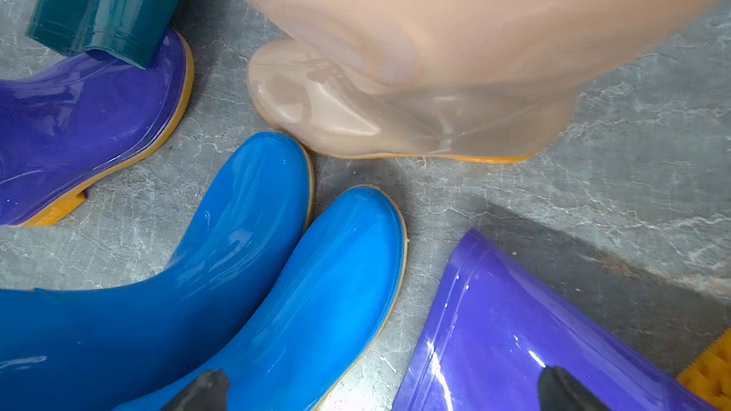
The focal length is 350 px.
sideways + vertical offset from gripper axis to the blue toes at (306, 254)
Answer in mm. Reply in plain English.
In the gripper frame, pointing the fingers straight at the blue toes at (306, 254) calls for a shift of 55 millimeters to the left and 59 millimeters down.

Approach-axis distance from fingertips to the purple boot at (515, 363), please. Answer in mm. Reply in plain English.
Close to 78 millimeters.

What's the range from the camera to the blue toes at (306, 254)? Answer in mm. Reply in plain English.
It's roughly 242 millimeters from the lens.

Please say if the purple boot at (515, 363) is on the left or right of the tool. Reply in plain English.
Looks like right.

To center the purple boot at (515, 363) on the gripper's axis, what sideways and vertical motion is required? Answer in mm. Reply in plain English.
Go 76 millimeters to the right and 89 millimeters down.

